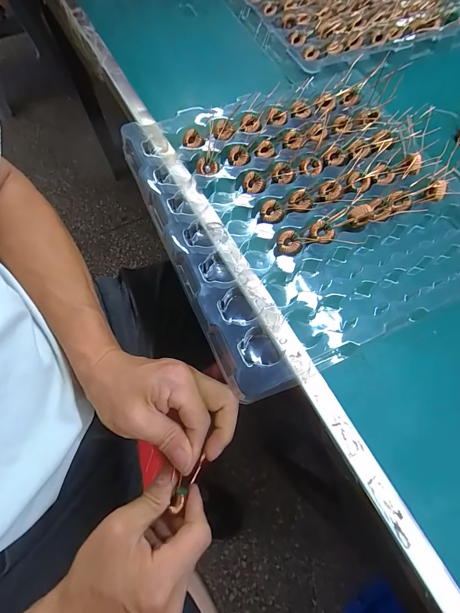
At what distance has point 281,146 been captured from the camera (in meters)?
0.309

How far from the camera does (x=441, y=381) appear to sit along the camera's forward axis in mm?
250

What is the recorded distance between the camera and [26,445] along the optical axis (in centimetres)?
24.4

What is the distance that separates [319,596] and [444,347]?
2.757 ft

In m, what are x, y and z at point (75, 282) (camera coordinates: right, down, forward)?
(-0.150, -0.024, 0.291)

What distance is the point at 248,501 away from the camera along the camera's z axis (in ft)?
2.647

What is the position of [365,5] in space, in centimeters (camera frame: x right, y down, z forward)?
(18.8, -41.6, 41.2)

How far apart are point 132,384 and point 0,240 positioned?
0.192 metres

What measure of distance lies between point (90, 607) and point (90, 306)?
0.220 m

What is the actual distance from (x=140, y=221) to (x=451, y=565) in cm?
119.3

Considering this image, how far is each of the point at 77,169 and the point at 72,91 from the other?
0.326 meters

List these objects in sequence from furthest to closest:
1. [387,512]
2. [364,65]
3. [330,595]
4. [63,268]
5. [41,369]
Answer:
1. [330,595]
2. [364,65]
3. [63,268]
4. [41,369]
5. [387,512]

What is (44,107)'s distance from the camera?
1.287 meters

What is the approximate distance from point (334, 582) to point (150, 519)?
2.656 feet

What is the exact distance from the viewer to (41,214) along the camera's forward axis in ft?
0.986

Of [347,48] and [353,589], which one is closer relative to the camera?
[347,48]

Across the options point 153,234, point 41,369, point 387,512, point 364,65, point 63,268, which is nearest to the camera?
point 387,512

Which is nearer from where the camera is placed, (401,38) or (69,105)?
(401,38)

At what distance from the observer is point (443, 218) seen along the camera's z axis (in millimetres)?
301

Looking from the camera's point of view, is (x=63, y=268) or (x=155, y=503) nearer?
(x=155, y=503)

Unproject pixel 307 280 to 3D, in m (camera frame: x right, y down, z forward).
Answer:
(0.069, -0.023, 0.268)

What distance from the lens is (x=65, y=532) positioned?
1.008ft

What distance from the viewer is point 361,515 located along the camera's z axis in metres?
0.784
